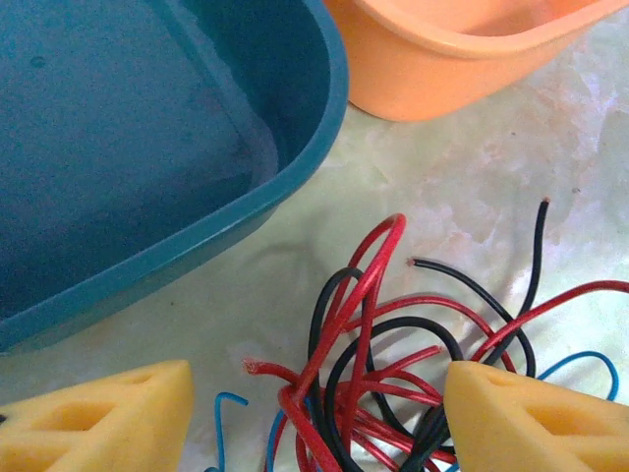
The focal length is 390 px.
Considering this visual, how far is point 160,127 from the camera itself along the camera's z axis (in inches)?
6.37

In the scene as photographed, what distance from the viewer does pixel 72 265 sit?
0.14 meters

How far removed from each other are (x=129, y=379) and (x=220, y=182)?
0.10m

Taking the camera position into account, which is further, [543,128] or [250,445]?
[543,128]

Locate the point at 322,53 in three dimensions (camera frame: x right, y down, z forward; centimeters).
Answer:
(0.2, -5.4, 11.3)

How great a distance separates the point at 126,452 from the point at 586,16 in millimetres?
183

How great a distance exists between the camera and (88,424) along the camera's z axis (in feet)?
0.24

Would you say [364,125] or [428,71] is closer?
[428,71]

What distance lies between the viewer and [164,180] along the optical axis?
0.511 feet

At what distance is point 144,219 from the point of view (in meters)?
0.15

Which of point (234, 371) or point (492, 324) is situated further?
point (492, 324)

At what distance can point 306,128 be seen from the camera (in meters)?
0.13

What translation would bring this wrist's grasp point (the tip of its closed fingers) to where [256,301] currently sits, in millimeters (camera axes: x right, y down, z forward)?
(-24, -4, 58)

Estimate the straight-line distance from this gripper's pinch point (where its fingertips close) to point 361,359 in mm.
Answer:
23

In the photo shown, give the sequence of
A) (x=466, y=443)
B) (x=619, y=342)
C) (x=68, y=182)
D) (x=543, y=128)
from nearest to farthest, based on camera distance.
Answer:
(x=466, y=443) → (x=68, y=182) → (x=619, y=342) → (x=543, y=128)

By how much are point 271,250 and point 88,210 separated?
72 mm

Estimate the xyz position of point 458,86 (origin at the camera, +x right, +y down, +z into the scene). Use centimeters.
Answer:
(5.4, -5.6, 14.4)

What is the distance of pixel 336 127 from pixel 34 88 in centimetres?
13.6

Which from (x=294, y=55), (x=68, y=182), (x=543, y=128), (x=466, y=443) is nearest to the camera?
(x=466, y=443)

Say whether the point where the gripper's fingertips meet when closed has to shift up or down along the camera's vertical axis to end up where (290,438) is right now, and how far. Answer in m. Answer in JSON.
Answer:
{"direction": "down", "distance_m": 0.044}

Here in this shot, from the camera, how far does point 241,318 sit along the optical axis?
150mm

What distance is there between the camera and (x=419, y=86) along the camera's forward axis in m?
0.15

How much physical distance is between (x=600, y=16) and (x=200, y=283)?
17.5 cm

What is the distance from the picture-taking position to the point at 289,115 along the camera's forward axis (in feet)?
0.48

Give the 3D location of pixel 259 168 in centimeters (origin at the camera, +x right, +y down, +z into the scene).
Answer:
(-2.3, -2.8, 16.2)

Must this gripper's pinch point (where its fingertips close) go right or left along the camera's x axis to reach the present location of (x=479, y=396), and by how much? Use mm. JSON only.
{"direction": "right", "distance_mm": 31}

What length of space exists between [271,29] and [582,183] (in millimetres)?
169
